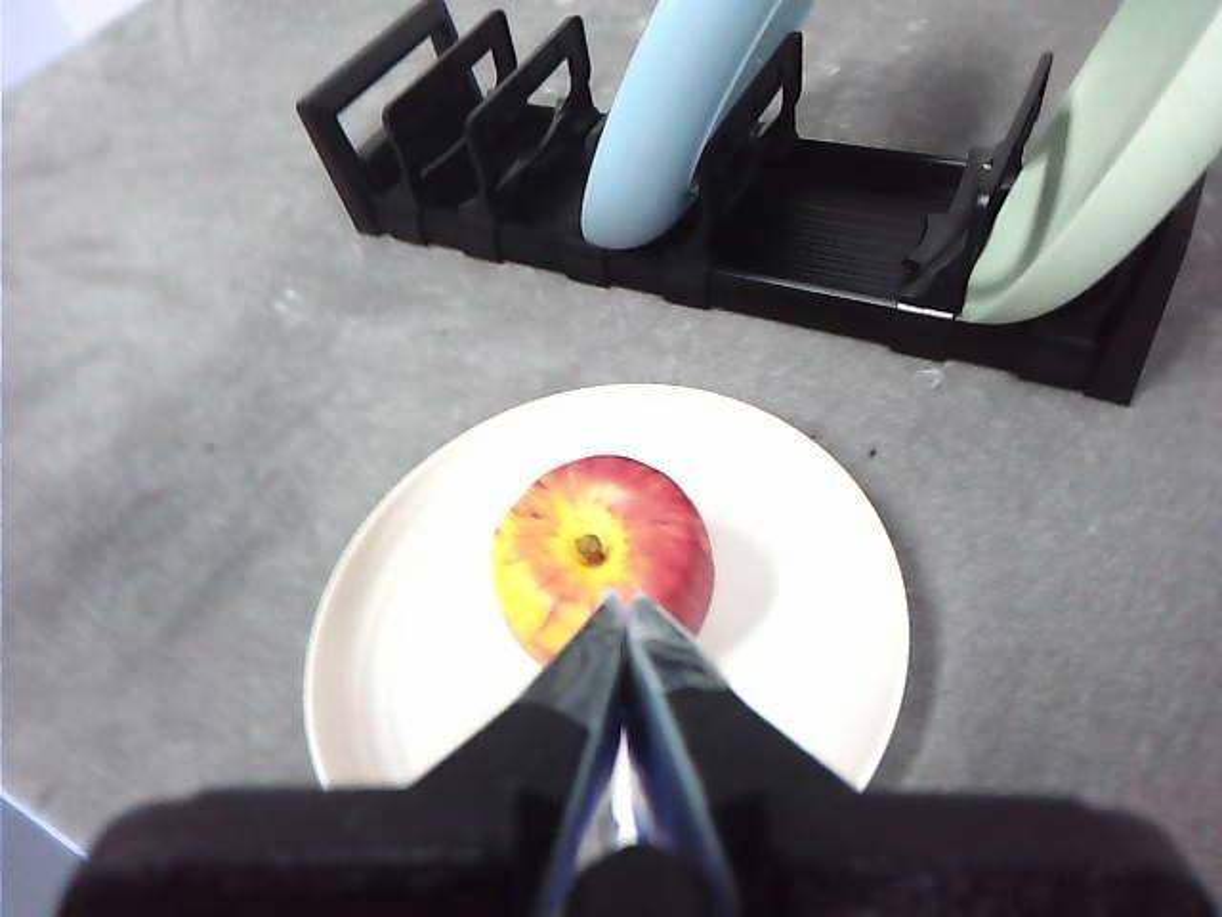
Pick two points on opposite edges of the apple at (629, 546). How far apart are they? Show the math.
Real span ≈ 6.5 cm
Endpoints: (494, 573), (704, 532)
Span in pixels = √((704 - 494)² + (573 - 532)²) = 214 px
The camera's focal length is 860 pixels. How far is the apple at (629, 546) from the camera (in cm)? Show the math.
Distance = focal length × real span / span in pixels = 860 × 6.5 / 214 = 26.1 cm
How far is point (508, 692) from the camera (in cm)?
29.9
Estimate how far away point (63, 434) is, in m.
0.433
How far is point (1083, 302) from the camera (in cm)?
32.2
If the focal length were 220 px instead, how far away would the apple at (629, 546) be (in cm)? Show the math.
Distance = focal length × real span / span in pixels = 220 × 6.5 / 214 = 6.7 cm
